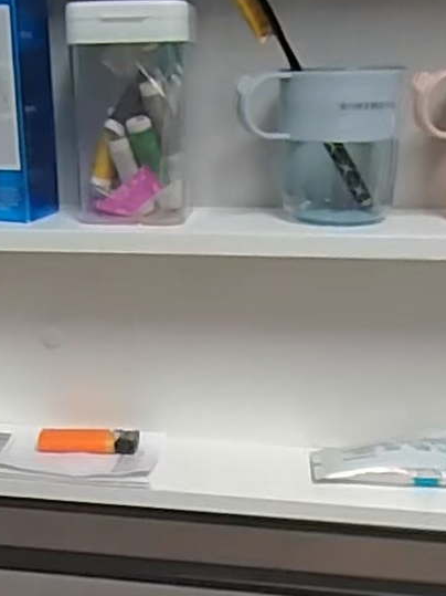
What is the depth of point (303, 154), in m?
0.482
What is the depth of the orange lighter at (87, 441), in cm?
61.5
